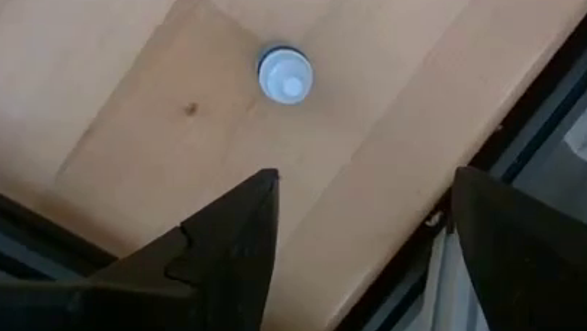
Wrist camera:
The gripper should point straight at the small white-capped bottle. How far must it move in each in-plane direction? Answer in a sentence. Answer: Go 18 millimetres left and 11 millimetres up.
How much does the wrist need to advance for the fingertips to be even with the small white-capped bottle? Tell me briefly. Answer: Close to 52 millimetres.
